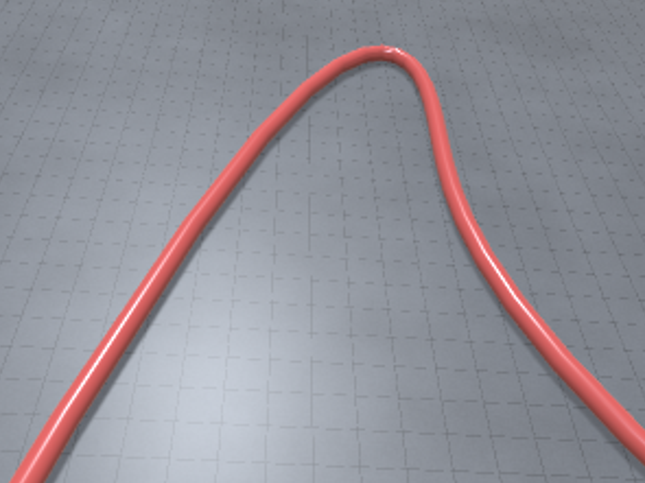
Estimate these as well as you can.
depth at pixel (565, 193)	10.9 in
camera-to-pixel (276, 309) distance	8.6 in
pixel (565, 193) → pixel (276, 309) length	4.6 in
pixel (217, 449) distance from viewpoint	7.1 in
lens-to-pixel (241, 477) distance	6.9 in
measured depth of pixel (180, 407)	7.4 in
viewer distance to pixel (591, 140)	12.1 in
